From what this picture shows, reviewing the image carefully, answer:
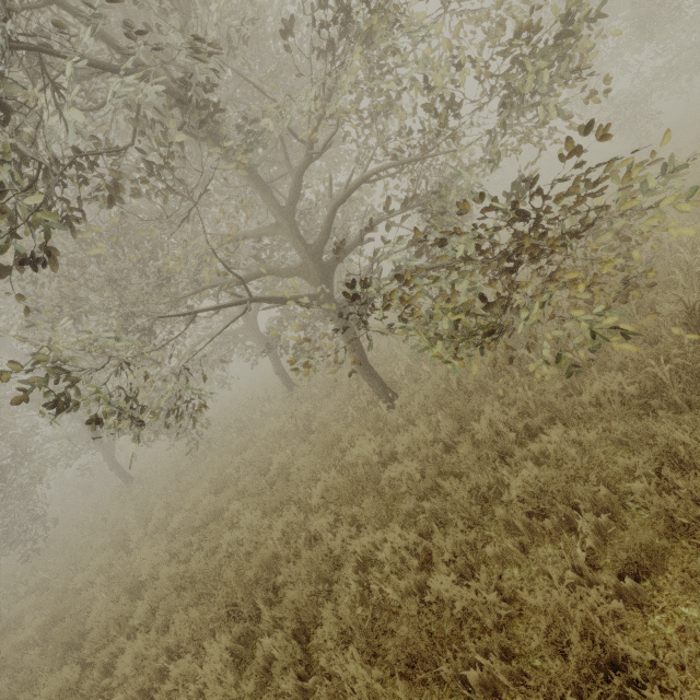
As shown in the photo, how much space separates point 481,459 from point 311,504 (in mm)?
3024

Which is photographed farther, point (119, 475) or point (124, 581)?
point (119, 475)

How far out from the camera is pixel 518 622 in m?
3.00

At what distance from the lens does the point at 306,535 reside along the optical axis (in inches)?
215

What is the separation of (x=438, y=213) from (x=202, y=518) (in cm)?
778

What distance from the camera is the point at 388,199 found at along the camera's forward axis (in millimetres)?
5160

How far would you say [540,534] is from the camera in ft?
11.5

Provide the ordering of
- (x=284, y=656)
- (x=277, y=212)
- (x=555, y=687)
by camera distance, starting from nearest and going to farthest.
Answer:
(x=555, y=687)
(x=284, y=656)
(x=277, y=212)

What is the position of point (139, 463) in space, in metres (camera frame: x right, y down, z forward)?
(-12.05, 6.48, 20.03)

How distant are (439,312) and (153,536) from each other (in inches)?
342

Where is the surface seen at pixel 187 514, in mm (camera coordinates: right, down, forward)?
(-4140, 4196, 8922)

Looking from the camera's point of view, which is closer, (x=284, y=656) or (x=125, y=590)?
(x=284, y=656)

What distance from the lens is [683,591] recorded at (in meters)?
2.54

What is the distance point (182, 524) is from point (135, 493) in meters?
7.27

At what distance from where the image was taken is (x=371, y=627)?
11.6 feet

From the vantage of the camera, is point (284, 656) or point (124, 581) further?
point (124, 581)

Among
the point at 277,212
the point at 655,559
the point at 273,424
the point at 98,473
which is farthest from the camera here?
the point at 98,473

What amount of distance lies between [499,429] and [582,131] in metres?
3.35

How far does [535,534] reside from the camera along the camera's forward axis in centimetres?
357

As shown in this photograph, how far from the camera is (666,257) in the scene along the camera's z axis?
19.8 ft

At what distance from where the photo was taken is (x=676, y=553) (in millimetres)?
2781

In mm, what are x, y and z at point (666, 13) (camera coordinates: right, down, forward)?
(9089, -9654, 10047)

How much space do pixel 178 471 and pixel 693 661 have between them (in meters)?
12.6
